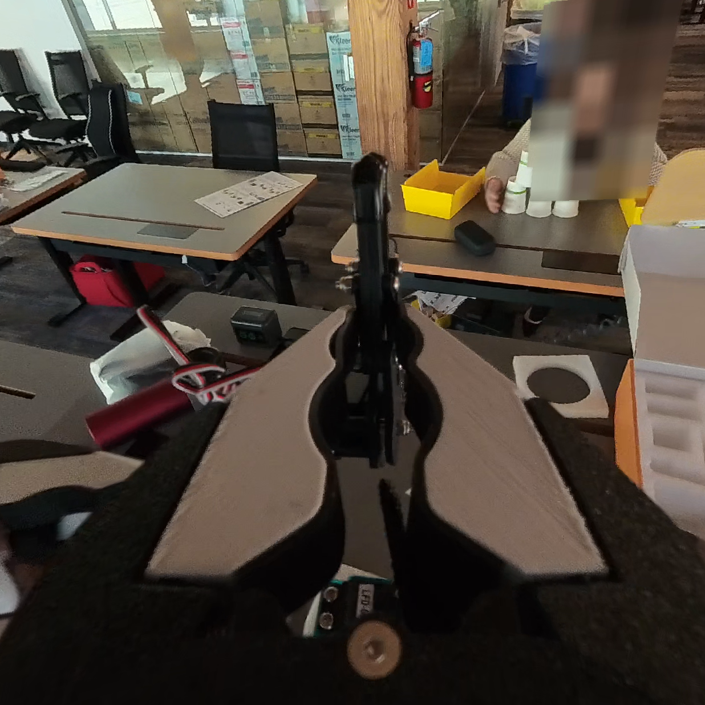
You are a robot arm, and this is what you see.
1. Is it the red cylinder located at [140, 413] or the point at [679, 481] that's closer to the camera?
Of the red cylinder located at [140, 413] and the point at [679, 481], the lower depth value goes to the point at [679, 481].
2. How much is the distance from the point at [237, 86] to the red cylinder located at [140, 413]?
The point at [237, 86] and the red cylinder located at [140, 413] sit about 4.56 meters from each other.
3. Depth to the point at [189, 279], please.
The distance from the camera to the point at [189, 279] comes out to 3.16 meters.
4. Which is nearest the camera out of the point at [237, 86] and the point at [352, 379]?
Comparing the point at [237, 86] with the point at [352, 379], the nearer to the camera is the point at [352, 379].
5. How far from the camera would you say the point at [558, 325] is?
Seen from the camera, the point at [558, 325] lies at a depth of 2.31 meters.
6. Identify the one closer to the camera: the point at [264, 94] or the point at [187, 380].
For the point at [264, 94] versus the point at [187, 380], closer to the camera is the point at [187, 380].
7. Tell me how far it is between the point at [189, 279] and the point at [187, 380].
A straight line from the point at [189, 279] to the point at [187, 380] would be 2.88 meters long.
